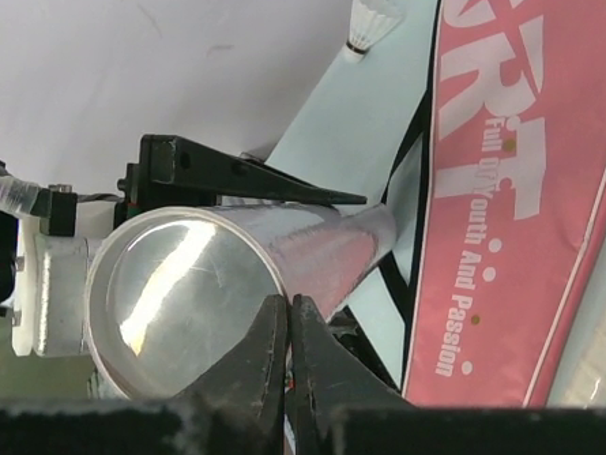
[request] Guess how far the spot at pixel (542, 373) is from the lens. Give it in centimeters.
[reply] 37.5
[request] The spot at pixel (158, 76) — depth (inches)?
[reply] 27.5
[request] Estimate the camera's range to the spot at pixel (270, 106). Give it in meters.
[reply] 0.785
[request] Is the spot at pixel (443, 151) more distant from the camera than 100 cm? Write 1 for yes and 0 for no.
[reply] 0
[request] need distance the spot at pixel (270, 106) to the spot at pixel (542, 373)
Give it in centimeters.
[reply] 54.2
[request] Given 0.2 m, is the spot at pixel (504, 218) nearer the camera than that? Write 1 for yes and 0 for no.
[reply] 0
